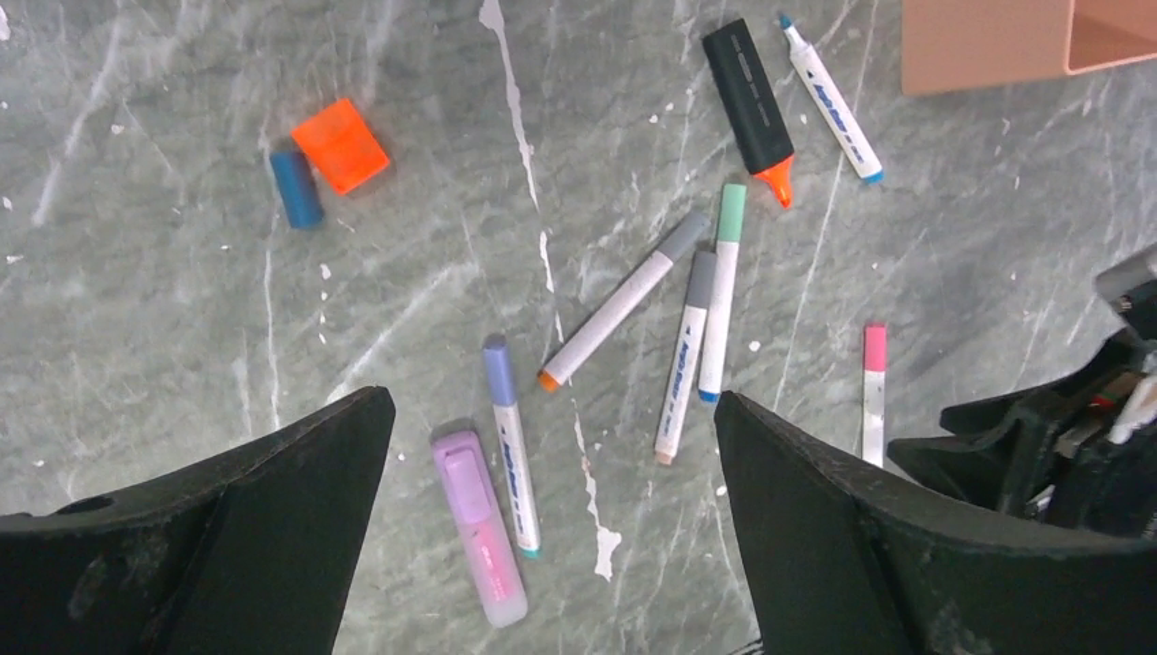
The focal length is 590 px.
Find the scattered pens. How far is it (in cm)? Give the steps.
Position in the image: (621, 299)
Endpoints: (543, 384), (705, 213)
Span in pixels = sqrt((705 - 543)^2 + (384 - 213)^2) = 236 px
Actual span ≈ 12.2 cm
Depth = focal length * actual span / span in pixels = 590 * 12.2 / 236 = 30.5 cm
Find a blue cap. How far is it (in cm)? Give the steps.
Position in the image: (295, 187)
Endpoints: (283, 142), (309, 228)
Span in pixels = sqrt((309 - 283)^2 + (228 - 142)^2) = 90 px
Actual span ≈ 3.7 cm
Depth = focal length * actual span / span in pixels = 590 * 3.7 / 90 = 24.3 cm
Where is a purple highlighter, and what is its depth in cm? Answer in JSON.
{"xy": [478, 527], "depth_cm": 30.0}
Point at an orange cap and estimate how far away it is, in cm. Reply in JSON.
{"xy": [341, 145], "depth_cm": 23.8}
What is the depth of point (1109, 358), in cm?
26.6
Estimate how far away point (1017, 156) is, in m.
0.390
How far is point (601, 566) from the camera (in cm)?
35.3
